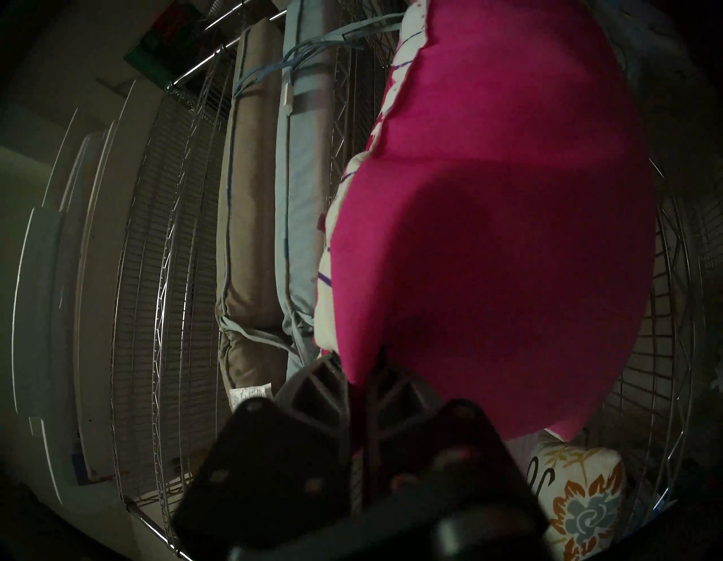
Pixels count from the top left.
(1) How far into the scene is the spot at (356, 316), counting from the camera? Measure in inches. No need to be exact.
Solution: 4 in
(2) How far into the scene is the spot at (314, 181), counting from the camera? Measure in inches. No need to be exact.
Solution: 15 in
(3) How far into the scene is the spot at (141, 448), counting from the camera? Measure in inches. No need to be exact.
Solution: 23 in
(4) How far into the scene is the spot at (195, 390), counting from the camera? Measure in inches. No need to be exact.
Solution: 28 in
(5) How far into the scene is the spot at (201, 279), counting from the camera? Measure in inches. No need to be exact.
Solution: 30 in
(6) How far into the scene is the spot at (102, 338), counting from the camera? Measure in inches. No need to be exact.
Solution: 22 in
